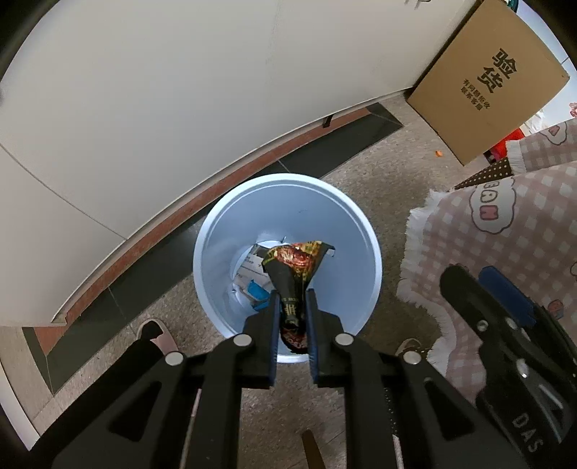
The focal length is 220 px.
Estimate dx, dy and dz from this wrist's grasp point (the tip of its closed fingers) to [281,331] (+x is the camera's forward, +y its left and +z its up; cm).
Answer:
(-2.0, 0.5, -1.2)

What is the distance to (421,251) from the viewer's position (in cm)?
28.2

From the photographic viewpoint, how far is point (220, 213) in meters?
0.271

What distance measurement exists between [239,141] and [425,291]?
1.508ft

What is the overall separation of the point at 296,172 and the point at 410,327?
0.559 metres

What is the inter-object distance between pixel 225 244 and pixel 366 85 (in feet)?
2.040

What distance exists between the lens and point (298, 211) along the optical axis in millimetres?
375

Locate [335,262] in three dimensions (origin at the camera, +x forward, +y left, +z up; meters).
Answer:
(0.407, -0.085, -0.040)

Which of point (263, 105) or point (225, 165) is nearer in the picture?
point (263, 105)

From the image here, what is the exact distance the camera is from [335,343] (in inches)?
2.93

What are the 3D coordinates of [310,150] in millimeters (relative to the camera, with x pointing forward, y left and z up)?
(632, -61, 277)

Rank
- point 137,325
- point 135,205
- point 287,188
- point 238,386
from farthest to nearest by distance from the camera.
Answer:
point 137,325 > point 135,205 > point 287,188 > point 238,386

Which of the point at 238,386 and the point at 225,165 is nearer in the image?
the point at 238,386

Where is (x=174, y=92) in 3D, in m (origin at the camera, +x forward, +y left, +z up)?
(0.215, 0.154, 0.198)

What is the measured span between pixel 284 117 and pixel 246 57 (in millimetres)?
228

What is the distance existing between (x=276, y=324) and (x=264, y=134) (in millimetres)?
475

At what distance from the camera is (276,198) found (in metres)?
0.335

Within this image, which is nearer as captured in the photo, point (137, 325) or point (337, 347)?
point (337, 347)

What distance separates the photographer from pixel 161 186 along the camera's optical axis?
362 mm

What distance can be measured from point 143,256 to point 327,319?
547 mm

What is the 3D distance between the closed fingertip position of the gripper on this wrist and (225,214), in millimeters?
192

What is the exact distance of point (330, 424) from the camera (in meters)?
0.441

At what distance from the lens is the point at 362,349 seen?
7.2cm

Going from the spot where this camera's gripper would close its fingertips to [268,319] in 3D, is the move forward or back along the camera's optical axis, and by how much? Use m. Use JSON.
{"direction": "back", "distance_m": 0.035}

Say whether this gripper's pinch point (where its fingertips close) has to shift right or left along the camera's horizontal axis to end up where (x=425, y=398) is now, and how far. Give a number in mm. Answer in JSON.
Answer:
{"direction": "right", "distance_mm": 40}

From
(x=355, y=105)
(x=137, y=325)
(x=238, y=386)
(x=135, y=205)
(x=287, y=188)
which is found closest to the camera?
(x=238, y=386)

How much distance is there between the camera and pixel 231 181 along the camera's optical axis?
0.555 meters
